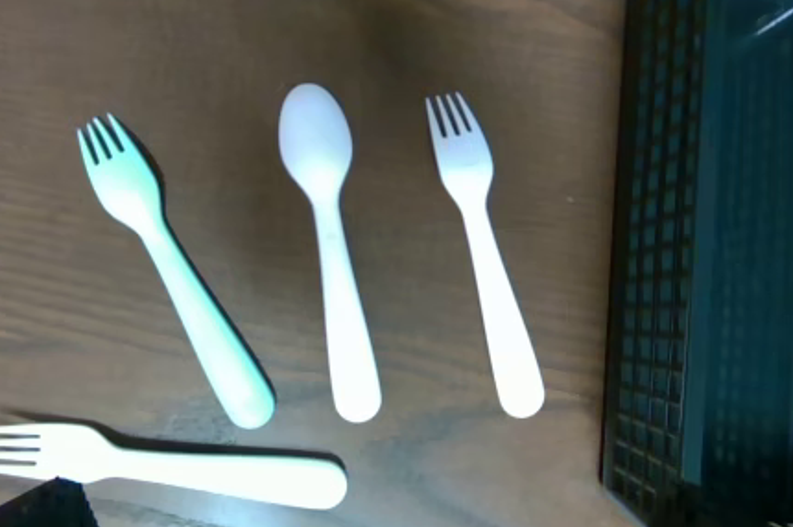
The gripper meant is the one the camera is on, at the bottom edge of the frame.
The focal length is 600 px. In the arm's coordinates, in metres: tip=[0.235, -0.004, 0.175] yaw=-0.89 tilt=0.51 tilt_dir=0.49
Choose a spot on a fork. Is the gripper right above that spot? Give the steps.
Fork: at (460, 142)
Spot straight below the gripper: (318, 392)
Offset right in the image ≈ 0.065 m
Offset up in the image ≈ 0.118 m
Image right, in the arm's axes = (cos(yaw), sin(yaw)) = (cos(-0.89), sin(-0.89)) = (0.629, -0.777)
Image up, in the arm's axes = (-sin(yaw), cos(yaw)) = (0.777, 0.629)
Move = offset right × image right + offset up × image up = 0.065 × (0.629, -0.777) + 0.118 × (0.777, 0.629) = (0.133, 0.024) m
New position = tip + move = (0.235, -0.004) + (0.133, 0.024) = (0.368, 0.020) m
Length of the move = √(0.133² + 0.024²) = 0.135 m
Lined up (within 0.02 m)? 0.135 ≥ 0.02, so no
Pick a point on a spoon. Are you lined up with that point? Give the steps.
Spoon: at (312, 124)
Spot straight below the gripper: (318, 392)
Offset right in the image ≈ -0.005 m
Offset up in the image ≈ 0.125 m
Image right, in the arm's axes = (cos(yaw), sin(yaw)) = (cos(-0.89), sin(-0.89)) = (0.629, -0.777)
Image up, in the arm's axes = (-sin(yaw), cos(yaw)) = (0.777, 0.629)
Move = offset right × image right + offset up × image up = -0.005 × (0.629, -0.777) + 0.125 × (0.777, 0.629) = (0.094, 0.083) m
New position = tip + move = (0.235, -0.004) + (0.094, 0.083) = (0.329, 0.079) m
Length of the move = √(0.094² + 0.083²) = 0.125 m
Lined up (within 0.02 m)? 0.125 ≥ 0.02, so no
